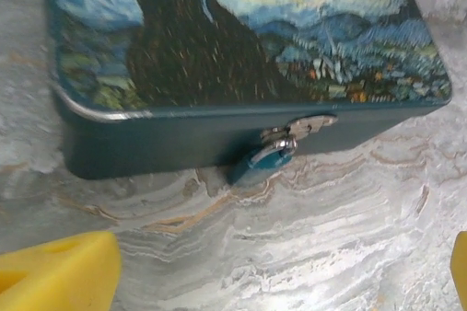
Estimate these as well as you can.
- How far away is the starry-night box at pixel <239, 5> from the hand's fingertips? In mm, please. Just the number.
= 88
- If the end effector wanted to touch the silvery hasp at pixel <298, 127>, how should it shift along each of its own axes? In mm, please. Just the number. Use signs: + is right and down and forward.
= +5, -6, +58
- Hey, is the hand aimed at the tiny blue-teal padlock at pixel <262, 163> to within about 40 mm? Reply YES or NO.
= YES
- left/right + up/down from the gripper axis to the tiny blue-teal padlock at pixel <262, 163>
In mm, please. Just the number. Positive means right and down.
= -10, +20
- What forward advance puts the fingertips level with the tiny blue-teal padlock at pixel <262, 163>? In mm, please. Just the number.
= 73
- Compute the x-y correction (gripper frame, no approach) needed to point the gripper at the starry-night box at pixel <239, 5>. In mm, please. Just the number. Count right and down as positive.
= -17, -51
